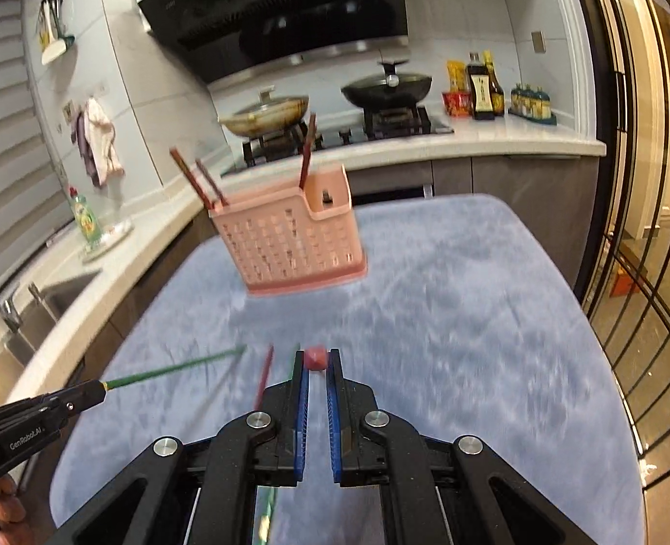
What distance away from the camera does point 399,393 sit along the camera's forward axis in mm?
262

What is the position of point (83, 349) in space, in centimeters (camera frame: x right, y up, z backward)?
(-44.1, -13.1, -37.9)

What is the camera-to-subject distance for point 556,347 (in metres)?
0.246

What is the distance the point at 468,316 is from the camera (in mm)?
316

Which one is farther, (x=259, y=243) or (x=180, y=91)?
(x=180, y=91)

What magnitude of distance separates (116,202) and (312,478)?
1.114 m

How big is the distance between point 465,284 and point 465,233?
0.129 m

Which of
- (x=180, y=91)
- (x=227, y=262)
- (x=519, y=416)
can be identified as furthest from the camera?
(x=180, y=91)

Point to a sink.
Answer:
[44, 300]

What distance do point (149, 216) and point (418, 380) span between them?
2.916ft

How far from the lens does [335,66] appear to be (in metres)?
1.083

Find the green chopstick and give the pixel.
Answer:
(170, 369)

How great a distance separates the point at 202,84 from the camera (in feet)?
3.579

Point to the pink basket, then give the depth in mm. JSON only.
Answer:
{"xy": [288, 247], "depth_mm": 396}

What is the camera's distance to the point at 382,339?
1.053 feet

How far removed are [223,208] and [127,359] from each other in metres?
0.294

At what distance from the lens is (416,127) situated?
0.881 m

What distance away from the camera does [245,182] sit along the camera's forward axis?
0.820 meters

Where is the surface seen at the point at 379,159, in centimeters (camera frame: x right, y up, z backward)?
(11.9, 30.1, -76.2)

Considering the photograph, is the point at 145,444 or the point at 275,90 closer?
the point at 145,444
